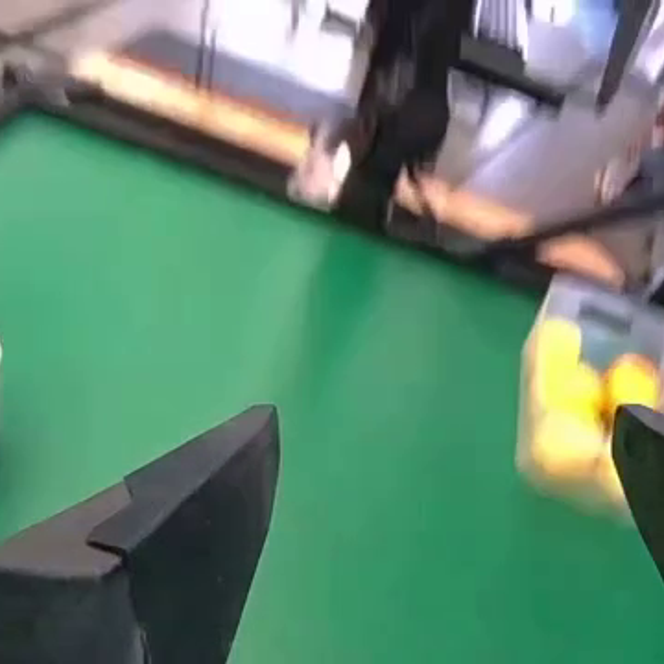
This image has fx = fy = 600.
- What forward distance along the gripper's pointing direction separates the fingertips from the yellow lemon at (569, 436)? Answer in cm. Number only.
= 30.8
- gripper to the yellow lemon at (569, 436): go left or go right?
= right
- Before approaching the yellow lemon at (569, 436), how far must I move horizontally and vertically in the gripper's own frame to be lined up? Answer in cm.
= right: 12.4 and down: 17.1
